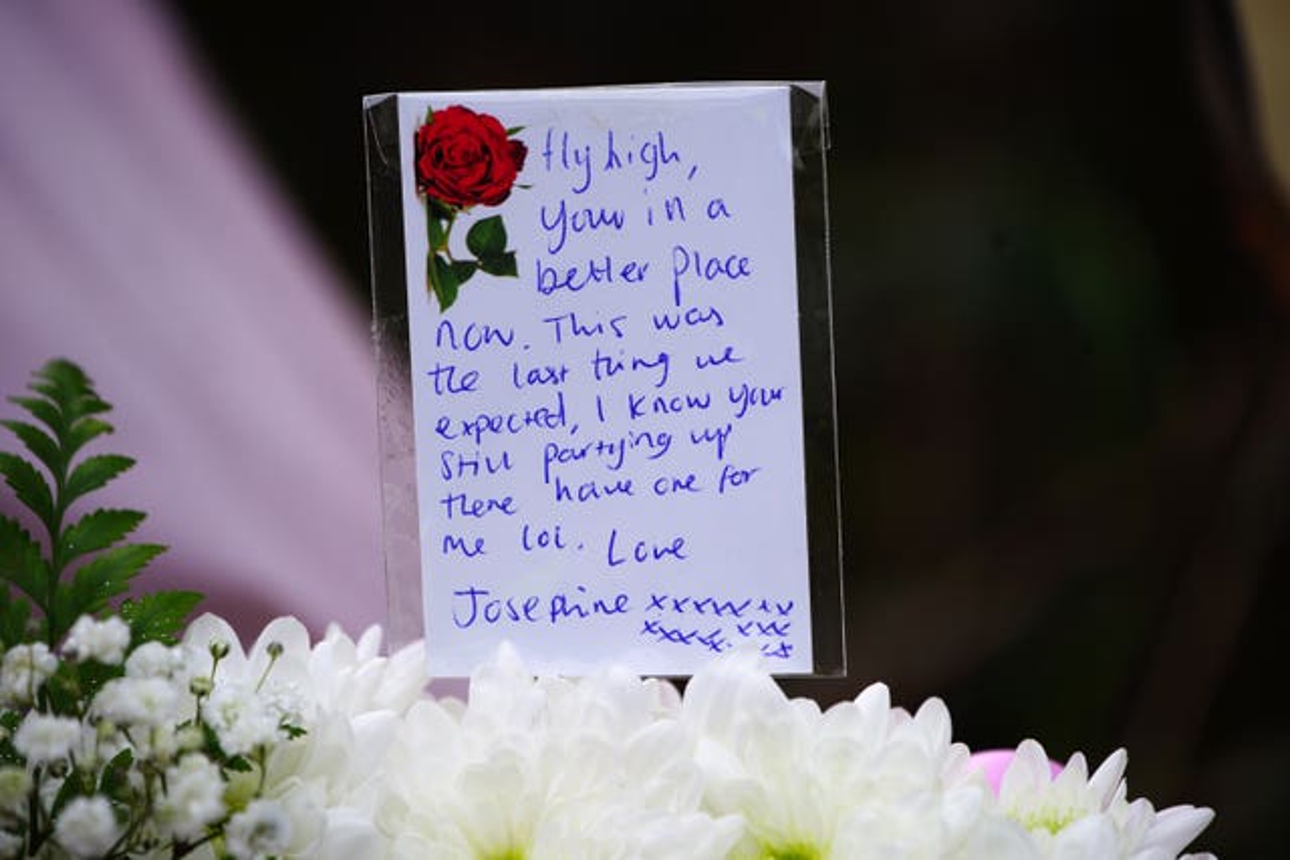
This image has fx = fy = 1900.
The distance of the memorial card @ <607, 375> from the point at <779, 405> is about 1.2 inches.
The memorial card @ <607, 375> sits 12.8 inches from the camera.
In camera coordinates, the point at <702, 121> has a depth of 12.8 inches.
